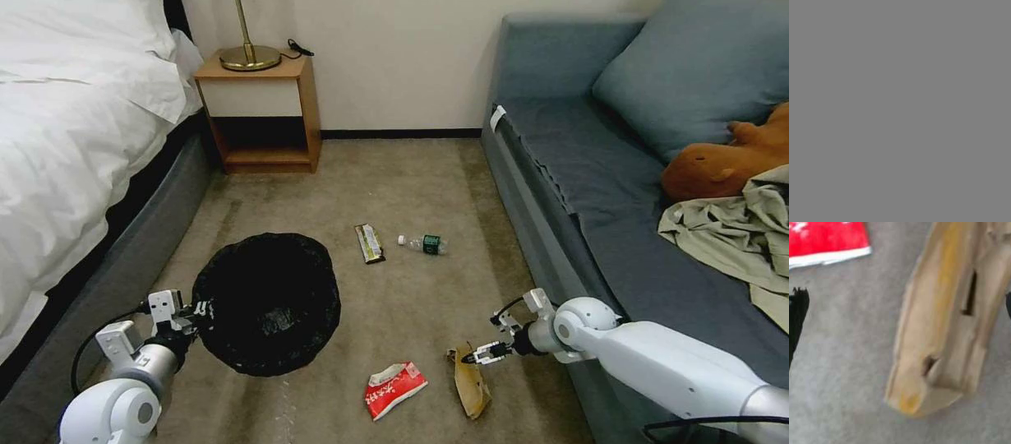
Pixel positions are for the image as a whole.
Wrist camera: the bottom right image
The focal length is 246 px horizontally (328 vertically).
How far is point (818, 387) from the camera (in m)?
0.327
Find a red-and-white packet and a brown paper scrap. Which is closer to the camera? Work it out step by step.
Red-and-white packet: at (808, 229), depth ≈ 32.0 cm
Brown paper scrap: at (950, 293), depth ≈ 21.2 cm
Depths: 21.2 < 32.0
Answer: brown paper scrap
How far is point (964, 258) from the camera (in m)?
0.208
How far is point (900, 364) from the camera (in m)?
0.246
